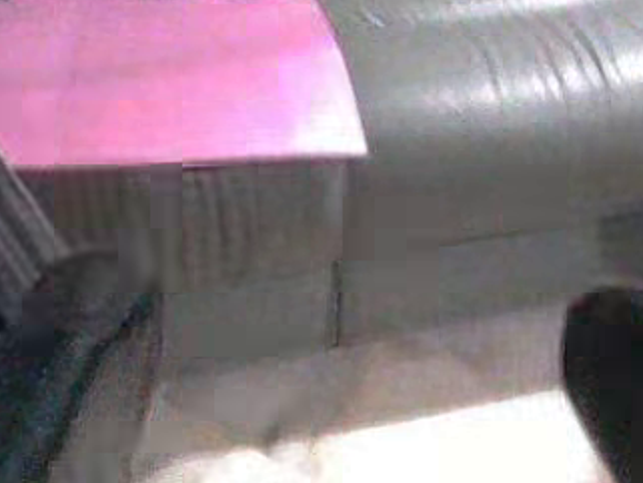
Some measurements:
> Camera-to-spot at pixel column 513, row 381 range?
105.1 cm
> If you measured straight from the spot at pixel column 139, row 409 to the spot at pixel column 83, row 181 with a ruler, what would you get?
68.7 cm
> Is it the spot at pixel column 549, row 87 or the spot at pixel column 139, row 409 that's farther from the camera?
The spot at pixel column 549, row 87
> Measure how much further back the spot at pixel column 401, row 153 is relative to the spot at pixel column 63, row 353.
76.8 cm
